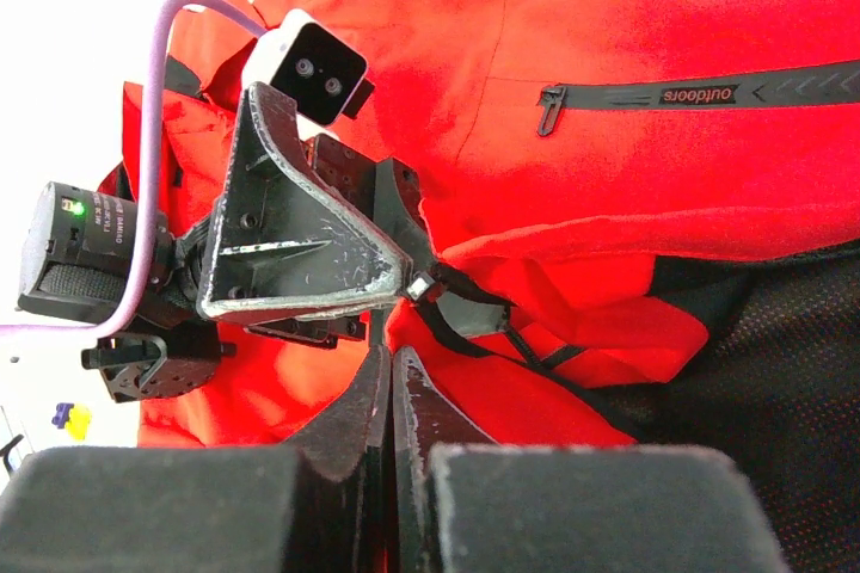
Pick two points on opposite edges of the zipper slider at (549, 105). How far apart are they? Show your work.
Real size: about 2.9 cm
Opposite edges: (541, 135), (555, 86)
Apparent size = sqrt((555 - 541)^2 + (135 - 86)^2) = 51 px
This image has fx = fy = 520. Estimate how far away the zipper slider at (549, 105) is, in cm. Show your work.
Distance = focal length * real size / apparent size = 520 * 2.9 / 51 = 29.6 cm
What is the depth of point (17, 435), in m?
0.676
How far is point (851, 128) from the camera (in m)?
0.203
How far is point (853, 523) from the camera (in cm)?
17.9
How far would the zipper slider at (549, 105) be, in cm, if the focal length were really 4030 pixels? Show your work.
Distance = focal length * real size / apparent size = 4030 * 2.9 / 51 = 229.2 cm
